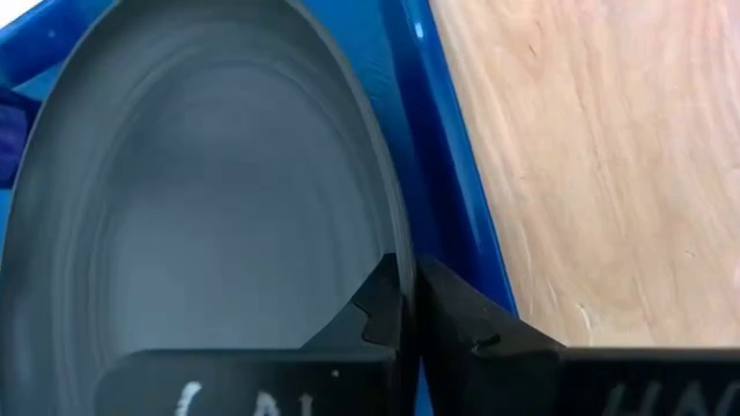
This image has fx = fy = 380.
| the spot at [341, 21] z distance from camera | 17.1 cm |
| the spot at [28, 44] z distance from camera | 22.6 cm |
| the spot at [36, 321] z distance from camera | 17.3 cm |
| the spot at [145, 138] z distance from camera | 17.2 cm |
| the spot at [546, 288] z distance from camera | 13.8 cm |
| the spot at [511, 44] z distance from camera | 14.7 cm |
